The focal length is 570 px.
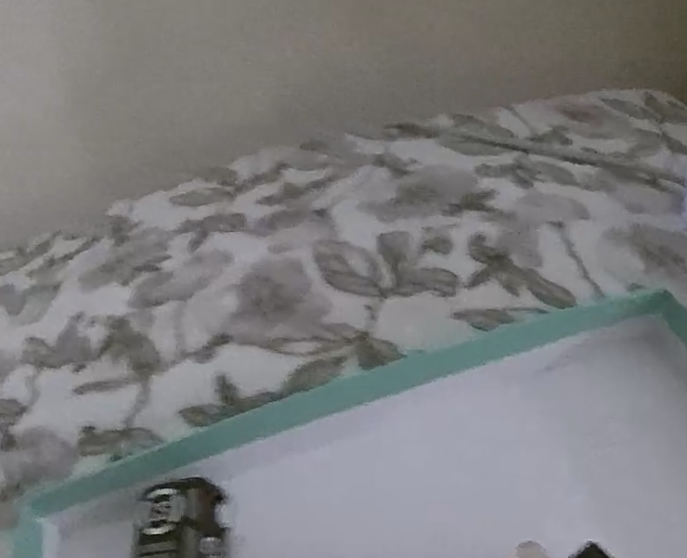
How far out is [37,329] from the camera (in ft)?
1.202

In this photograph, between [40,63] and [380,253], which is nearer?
[380,253]

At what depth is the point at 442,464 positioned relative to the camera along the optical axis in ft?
0.670

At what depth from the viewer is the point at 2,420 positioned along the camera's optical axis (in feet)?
0.975

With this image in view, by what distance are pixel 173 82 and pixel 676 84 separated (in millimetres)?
462

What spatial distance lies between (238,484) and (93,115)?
0.399 metres

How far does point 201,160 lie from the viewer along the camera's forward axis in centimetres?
51.2

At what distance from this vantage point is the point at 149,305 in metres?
0.340

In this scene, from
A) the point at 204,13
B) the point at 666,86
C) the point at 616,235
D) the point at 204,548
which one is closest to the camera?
the point at 204,548

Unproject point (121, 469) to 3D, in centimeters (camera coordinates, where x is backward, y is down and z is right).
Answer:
(-20.8, 7.1, -9.1)

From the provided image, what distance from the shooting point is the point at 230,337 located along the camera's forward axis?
292mm

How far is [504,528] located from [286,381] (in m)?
0.122

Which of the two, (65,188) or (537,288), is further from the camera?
(65,188)

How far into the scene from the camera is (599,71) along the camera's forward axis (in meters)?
0.477

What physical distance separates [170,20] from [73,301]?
247 millimetres

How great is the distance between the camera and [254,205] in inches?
15.88

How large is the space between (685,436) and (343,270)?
18.9 cm

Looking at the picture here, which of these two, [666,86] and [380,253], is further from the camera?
[666,86]

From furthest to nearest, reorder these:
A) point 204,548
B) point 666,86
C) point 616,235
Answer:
1. point 666,86
2. point 616,235
3. point 204,548

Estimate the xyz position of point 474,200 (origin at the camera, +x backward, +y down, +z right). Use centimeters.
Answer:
(-34.4, -5.0, 7.8)

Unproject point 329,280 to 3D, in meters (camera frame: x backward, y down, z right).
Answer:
(-0.305, 0.001, -0.008)

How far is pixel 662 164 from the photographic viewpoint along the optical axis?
13.65 inches
